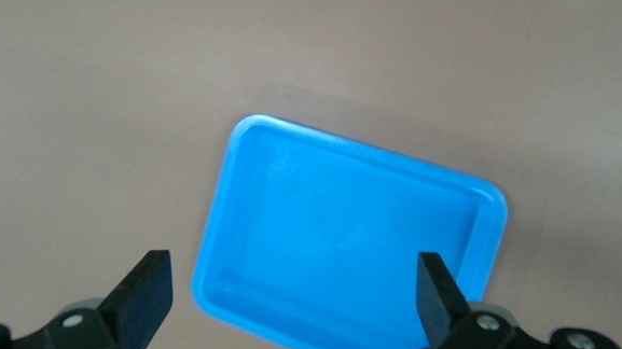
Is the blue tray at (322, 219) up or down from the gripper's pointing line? down
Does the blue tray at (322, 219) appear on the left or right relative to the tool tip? right
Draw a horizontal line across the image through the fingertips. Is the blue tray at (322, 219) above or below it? above
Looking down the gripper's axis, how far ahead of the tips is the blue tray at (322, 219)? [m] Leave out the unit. 0.352
